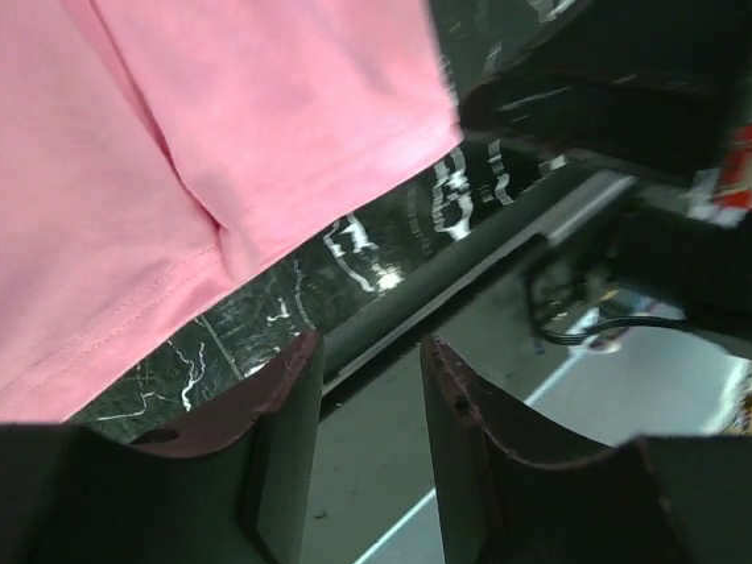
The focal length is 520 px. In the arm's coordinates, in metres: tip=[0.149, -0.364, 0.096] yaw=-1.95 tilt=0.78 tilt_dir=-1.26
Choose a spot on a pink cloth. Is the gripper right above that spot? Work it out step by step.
Pink cloth: pixel (169, 119)
Going straight down, the gripper lands at: (258, 266)
Offset right in the image: about -0.026 m
Offset up in the image: about 0.057 m
Image right, in the arm's axes = (cos(yaw), sin(yaw)) = (cos(-1.95), sin(-1.95)) = (-0.370, -0.929)
Image up, in the arm's axes = (-sin(yaw), cos(yaw)) = (0.929, -0.370)
Move = offset right * image right + offset up * image up = -0.026 * (-0.370, -0.929) + 0.057 * (0.929, -0.370) = (0.063, 0.003) m
Target = tip + move = (0.149, -0.364) + (0.063, 0.003) = (0.212, -0.361) m
Distance to move = sqrt(0.063^2 + 0.003^2) = 0.063 m
Lined up (within 0.02 m)? 0.063 >= 0.02, so no
